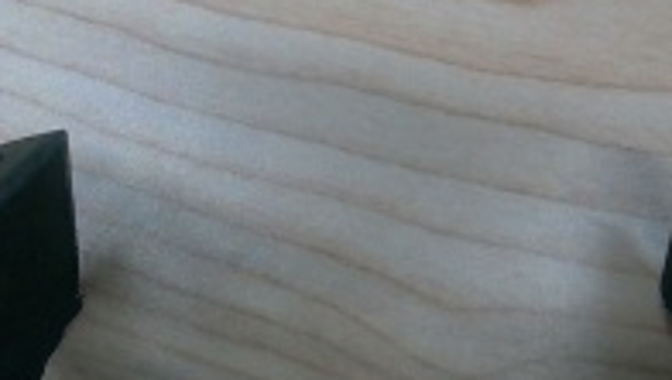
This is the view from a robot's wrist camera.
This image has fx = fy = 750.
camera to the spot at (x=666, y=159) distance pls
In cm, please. 11.3 cm
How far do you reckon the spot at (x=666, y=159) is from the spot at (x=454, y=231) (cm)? 3.4 cm
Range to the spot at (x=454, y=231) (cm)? 10.7 cm
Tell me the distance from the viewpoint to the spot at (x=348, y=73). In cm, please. 11.7 cm
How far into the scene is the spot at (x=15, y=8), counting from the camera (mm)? 120 mm
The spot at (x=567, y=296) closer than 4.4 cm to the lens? No
